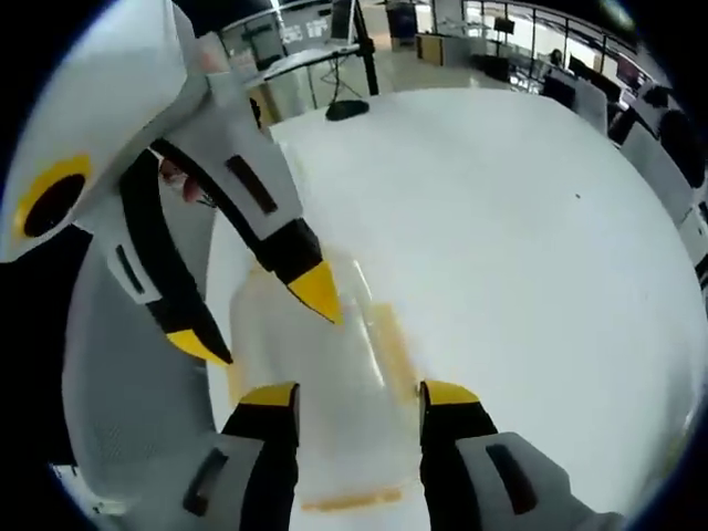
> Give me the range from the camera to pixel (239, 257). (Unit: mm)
288 mm
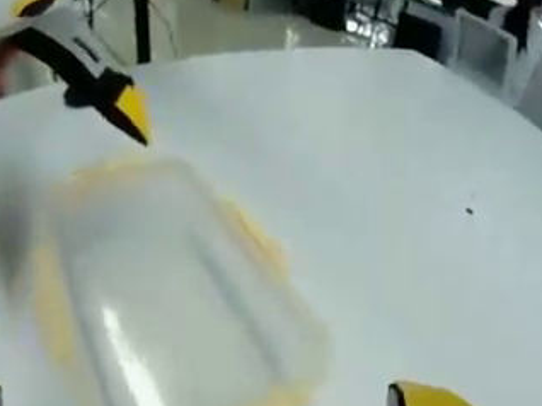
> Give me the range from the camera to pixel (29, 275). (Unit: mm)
225 mm
